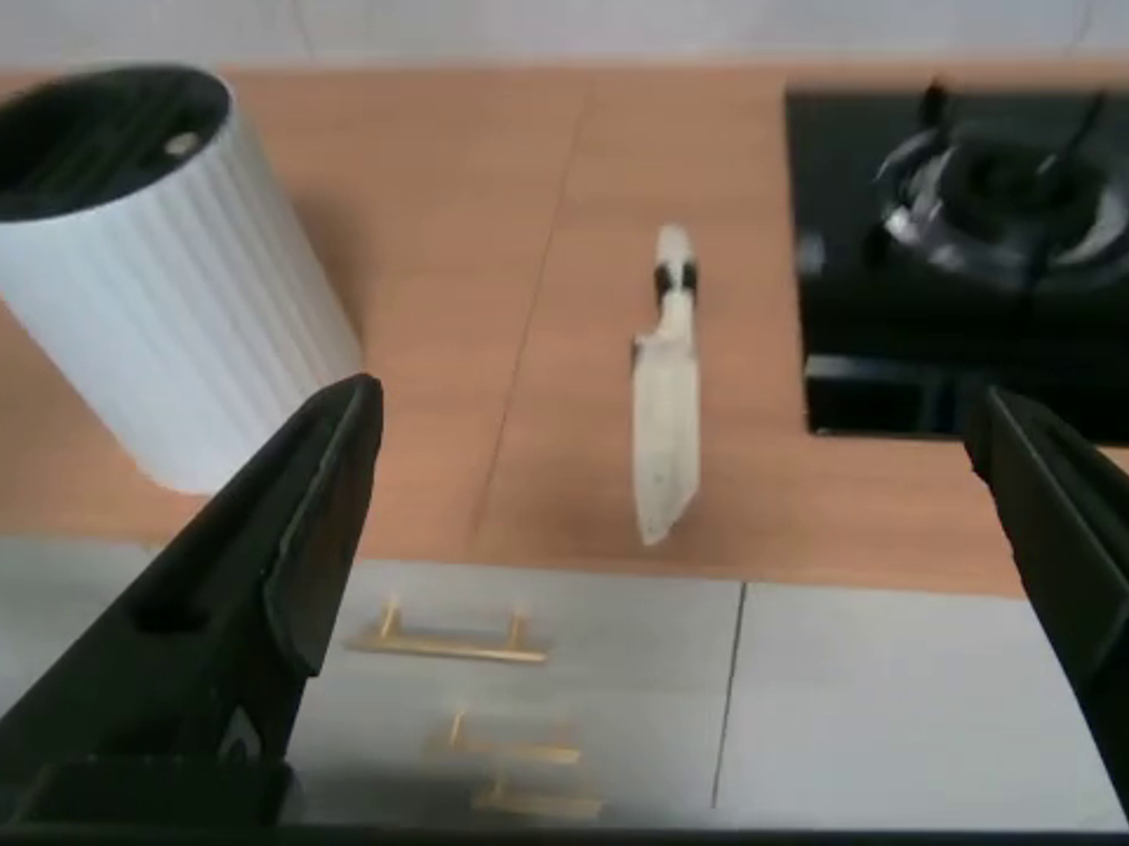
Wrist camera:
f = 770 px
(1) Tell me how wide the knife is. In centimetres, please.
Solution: 4
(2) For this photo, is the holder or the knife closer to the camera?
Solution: holder
